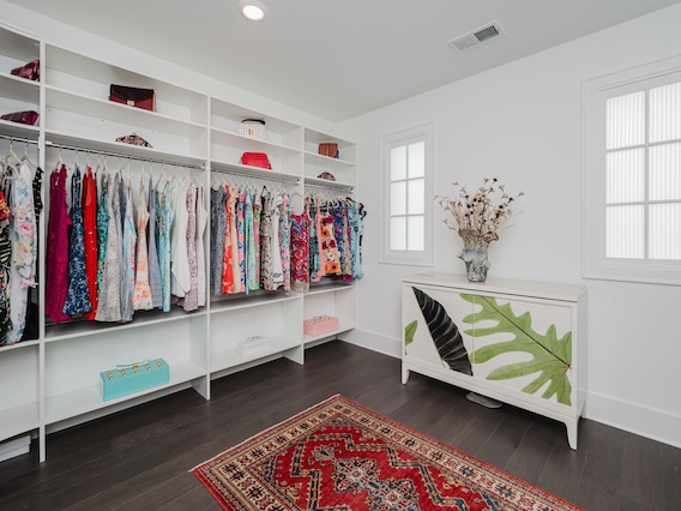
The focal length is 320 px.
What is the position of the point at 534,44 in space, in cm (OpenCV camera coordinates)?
(141, -153, 226)

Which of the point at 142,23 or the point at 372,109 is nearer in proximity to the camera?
the point at 142,23

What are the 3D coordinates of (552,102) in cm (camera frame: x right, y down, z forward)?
(157, -113, 230)

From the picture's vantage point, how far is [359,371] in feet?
9.72

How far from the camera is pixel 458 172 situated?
2845mm

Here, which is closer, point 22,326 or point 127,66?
point 22,326

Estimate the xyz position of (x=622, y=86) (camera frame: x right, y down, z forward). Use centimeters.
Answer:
(186, -111, 202)

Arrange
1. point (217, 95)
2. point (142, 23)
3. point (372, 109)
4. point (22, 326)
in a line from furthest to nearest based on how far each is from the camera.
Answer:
1. point (372, 109)
2. point (217, 95)
3. point (142, 23)
4. point (22, 326)

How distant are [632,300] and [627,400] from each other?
0.65 metres

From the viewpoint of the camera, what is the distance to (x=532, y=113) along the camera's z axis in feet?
7.86

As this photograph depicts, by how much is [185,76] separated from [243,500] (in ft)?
9.82

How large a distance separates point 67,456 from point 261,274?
1.61 m

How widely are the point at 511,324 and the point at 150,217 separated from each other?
8.23ft

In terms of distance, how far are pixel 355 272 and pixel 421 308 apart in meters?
1.18

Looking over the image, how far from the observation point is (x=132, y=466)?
1765 millimetres

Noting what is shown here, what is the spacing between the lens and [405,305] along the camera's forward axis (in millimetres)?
2648

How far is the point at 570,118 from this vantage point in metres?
2.22

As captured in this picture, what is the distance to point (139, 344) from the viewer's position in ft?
8.28

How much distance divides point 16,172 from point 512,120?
10.6 ft

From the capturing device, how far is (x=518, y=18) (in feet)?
6.50

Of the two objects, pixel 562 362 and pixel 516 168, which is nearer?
pixel 562 362

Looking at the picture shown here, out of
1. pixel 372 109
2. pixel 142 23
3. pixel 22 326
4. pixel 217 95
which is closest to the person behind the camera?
pixel 22 326

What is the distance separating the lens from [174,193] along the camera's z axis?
236 cm
